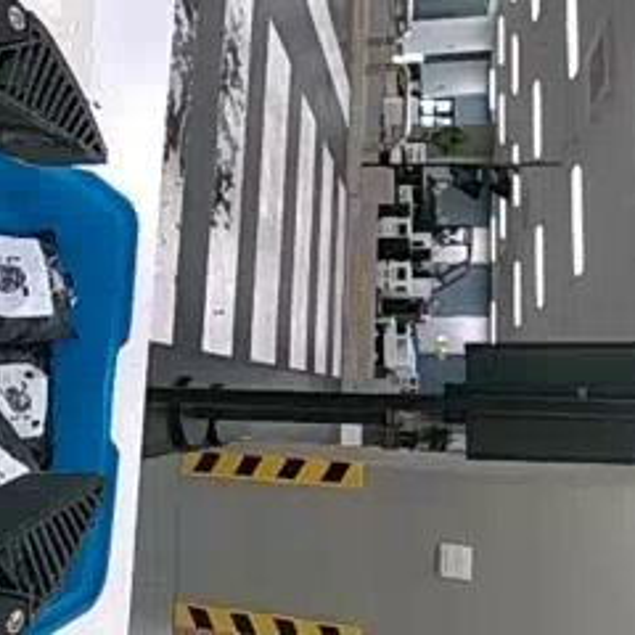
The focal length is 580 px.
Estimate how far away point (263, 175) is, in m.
3.618
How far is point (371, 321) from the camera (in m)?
7.625
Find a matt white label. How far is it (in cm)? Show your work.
Location: (1, 276)
Opposite edges: (2, 236), (2, 316)
Size in pixels = 316 − 236 = 80 px
Actual size ≈ 5.5 cm
Depth = focal length × actual size / size in pixels = 580 × 5.5 / 80 = 39.9 cm
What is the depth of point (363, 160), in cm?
719.4
